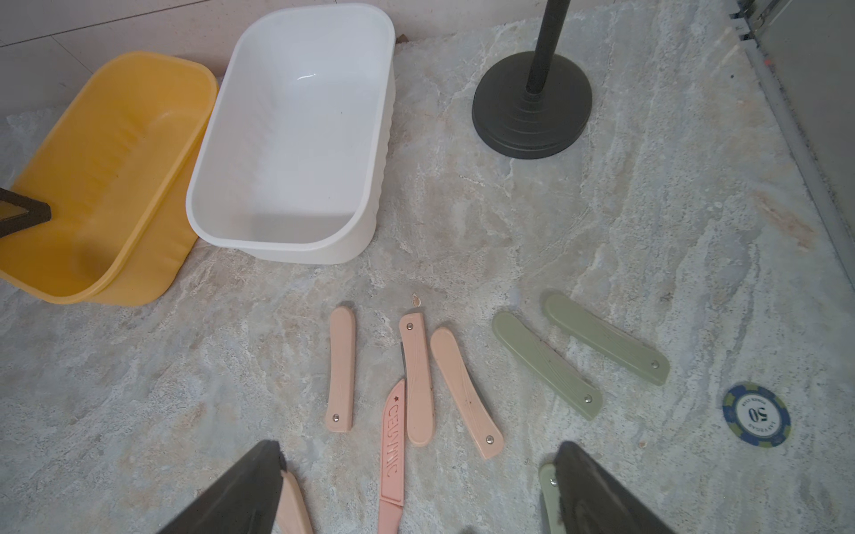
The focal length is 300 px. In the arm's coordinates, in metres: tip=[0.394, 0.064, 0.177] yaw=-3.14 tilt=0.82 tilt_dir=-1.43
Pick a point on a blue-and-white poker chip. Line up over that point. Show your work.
Blue-and-white poker chip: pixel (755, 414)
Spot straight below the gripper: (446, 416)
Offset right in the picture: about 0.226 m
Offset up in the picture: about 0.006 m
Picture right, in the arm's axes = (cos(yaw), sin(yaw)) = (cos(-3.14), sin(-3.14)) = (-1.000, -0.002)
Picture up, in the arm's axes = (-sin(yaw), cos(yaw)) = (0.002, -1.000)
Move = offset right * picture right + offset up * picture up = 0.226 * (-1.000, -0.002) + 0.006 * (0.002, -1.000) = (-0.226, -0.006) m
Goal = tip + move = (0.394, 0.064) + (-0.226, -0.006) = (0.168, 0.058) m
Distance to move = sqrt((-0.226)^2 + (-0.006)^2) = 0.226 m
Already lined up (within 0.02 m)? 0.226 >= 0.02, so no
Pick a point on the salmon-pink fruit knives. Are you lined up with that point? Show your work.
Salmon-pink fruit knives: pixel (341, 370)
Spot straight below the gripper: (446, 416)
Offset right in the picture: about -0.091 m
Offset up in the picture: about 0.034 m
Picture right, in the arm's axes = (cos(yaw), sin(yaw)) = (cos(-3.14), sin(-3.14)) = (-1.000, -0.002)
Picture up, in the arm's axes = (-sin(yaw), cos(yaw)) = (0.002, -1.000)
Move = offset right * picture right + offset up * picture up = -0.091 * (-1.000, -0.002) + 0.034 * (0.002, -1.000) = (0.091, -0.034) m
Goal = tip + move = (0.394, 0.064) + (0.091, -0.034) = (0.485, 0.030) m
Distance to move = sqrt(0.091^2 + (-0.034)^2) = 0.097 m
Lined up (within 0.02 m)? 0.097 >= 0.02, so no
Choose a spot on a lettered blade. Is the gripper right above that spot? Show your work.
Lettered blade: pixel (393, 448)
Spot straight below the gripper: (446, 416)
Offset right in the picture: about -0.043 m
Offset up in the picture: about -0.023 m
Picture right, in the arm's axes = (cos(yaw), sin(yaw)) = (cos(-3.14), sin(-3.14)) = (-1.000, -0.002)
Picture up, in the arm's axes = (-sin(yaw), cos(yaw)) = (0.002, -1.000)
Move = offset right * picture right + offset up * picture up = -0.043 * (-1.000, -0.002) + (-0.023) * (0.002, -1.000) = (0.043, 0.023) m
Goal = tip + move = (0.394, 0.064) + (0.043, 0.023) = (0.437, 0.087) m
Distance to move = sqrt(0.043^2 + 0.023^2) = 0.049 m
Lined up (within 0.02 m)? 0.049 >= 0.02, so no
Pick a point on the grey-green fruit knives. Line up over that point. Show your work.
Grey-green fruit knives: pixel (546, 365)
Spot straight below the gripper: (446, 416)
Offset right in the picture: about 0.081 m
Offset up in the picture: about 0.037 m
Picture right, in the arm's axes = (cos(yaw), sin(yaw)) = (cos(-3.14), sin(-3.14)) = (-1.000, -0.002)
Picture up, in the arm's axes = (-sin(yaw), cos(yaw)) = (0.002, -1.000)
Move = offset right * picture right + offset up * picture up = 0.081 * (-1.000, -0.002) + 0.037 * (0.002, -1.000) = (-0.081, -0.037) m
Goal = tip + move = (0.394, 0.064) + (-0.081, -0.037) = (0.313, 0.027) m
Distance to move = sqrt((-0.081)^2 + (-0.037)^2) = 0.089 m
Already lined up (within 0.02 m)? 0.089 >= 0.02, so no
